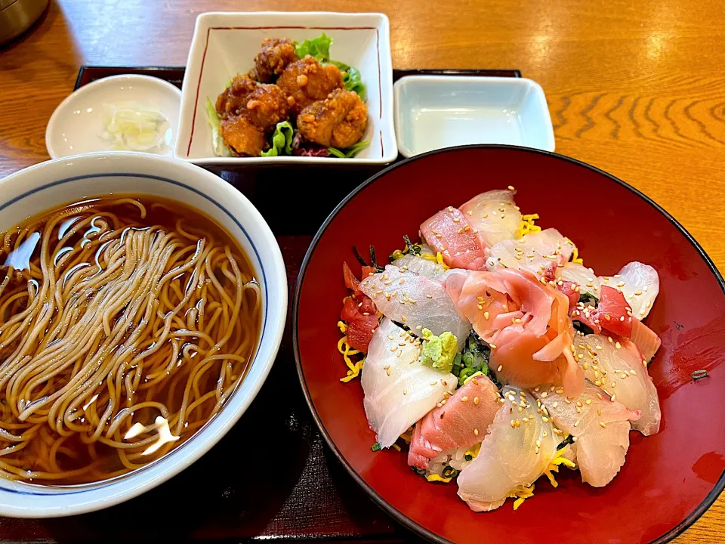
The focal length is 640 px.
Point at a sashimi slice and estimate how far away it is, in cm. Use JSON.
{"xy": [399, 382], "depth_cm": 31.6}
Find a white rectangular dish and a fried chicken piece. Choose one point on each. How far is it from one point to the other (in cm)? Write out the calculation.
White rectangular dish: pixel (239, 54), depth ~ 47.8 cm
Fried chicken piece: pixel (334, 120), depth ~ 42.1 cm
Gap in the image plane ~ 9.8 cm
Depth gap = 47.8 - 42.1 = 5.7 cm
Total distance = sqrt(gap in the image plane**2 + depth gap**2) = sqrt(9.8**2 + 5.7**2) = 11.3 cm
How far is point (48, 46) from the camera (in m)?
0.495
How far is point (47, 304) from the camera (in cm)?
32.4
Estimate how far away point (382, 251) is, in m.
0.371
